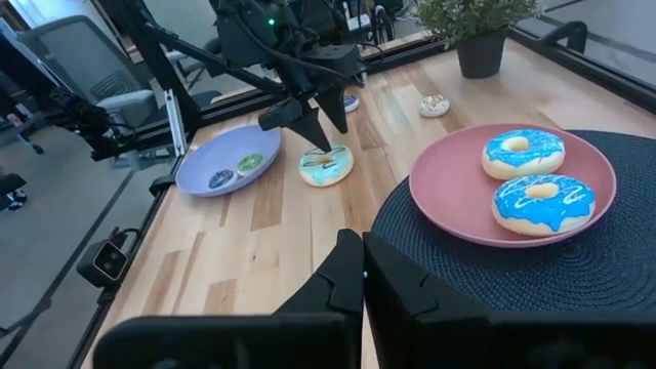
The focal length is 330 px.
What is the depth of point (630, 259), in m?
0.276
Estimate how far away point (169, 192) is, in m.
0.591
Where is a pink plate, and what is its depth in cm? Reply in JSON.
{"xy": [452, 186], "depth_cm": 39.1}
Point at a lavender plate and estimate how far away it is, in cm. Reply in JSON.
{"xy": [203, 178], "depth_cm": 58.3}
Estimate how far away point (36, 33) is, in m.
1.547
